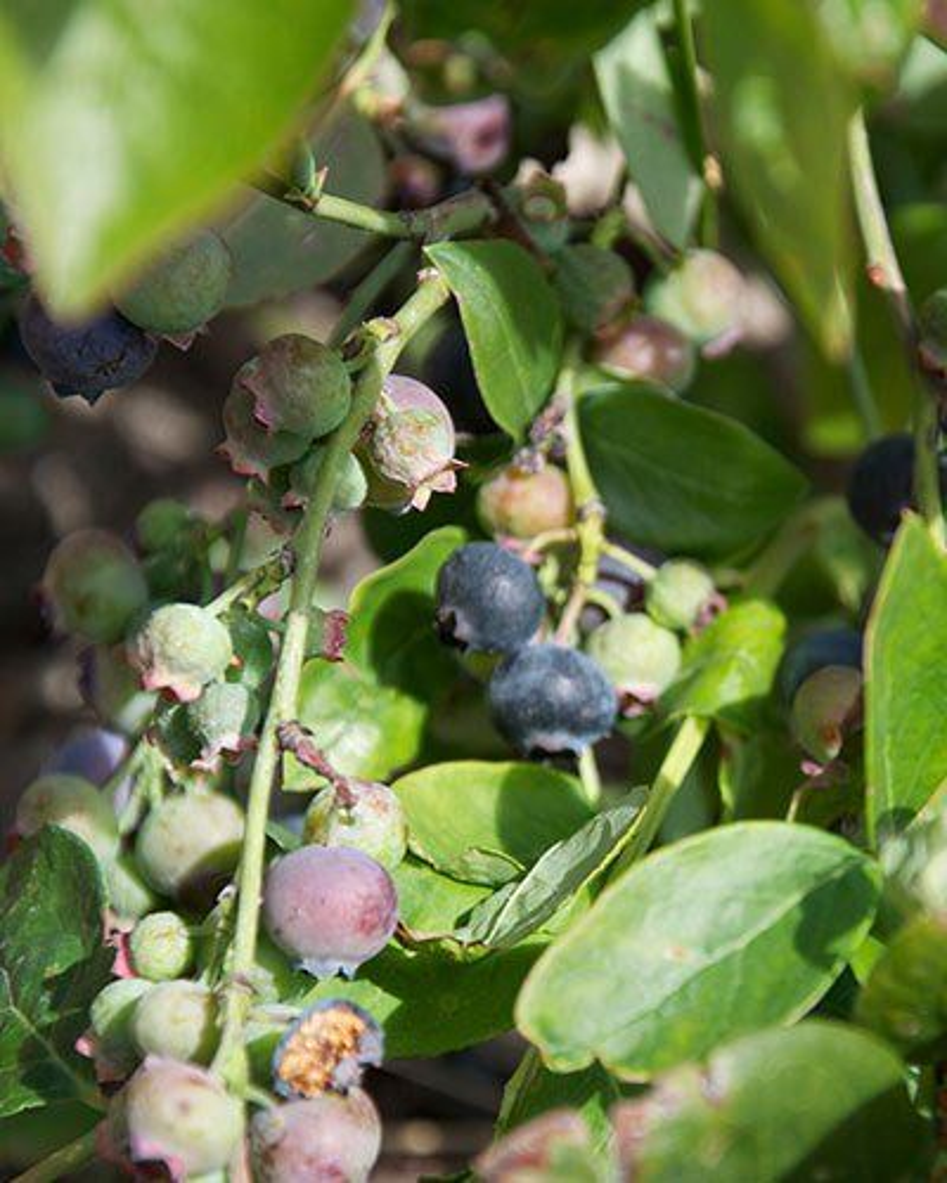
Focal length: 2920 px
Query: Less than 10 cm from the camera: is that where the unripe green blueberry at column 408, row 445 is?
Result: No
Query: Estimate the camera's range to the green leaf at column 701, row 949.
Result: The green leaf at column 701, row 949 sits about 27.2 cm away.
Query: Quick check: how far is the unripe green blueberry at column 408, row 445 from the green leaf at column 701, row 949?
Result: They're about 6.3 cm apart.
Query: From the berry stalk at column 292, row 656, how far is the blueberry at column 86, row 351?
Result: Around 3.9 cm, point to point.
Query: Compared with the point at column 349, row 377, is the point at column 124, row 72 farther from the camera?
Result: No
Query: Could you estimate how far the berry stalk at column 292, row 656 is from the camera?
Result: Looks like 28.8 cm.
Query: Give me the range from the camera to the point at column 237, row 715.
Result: Somewhere near 29.4 cm.
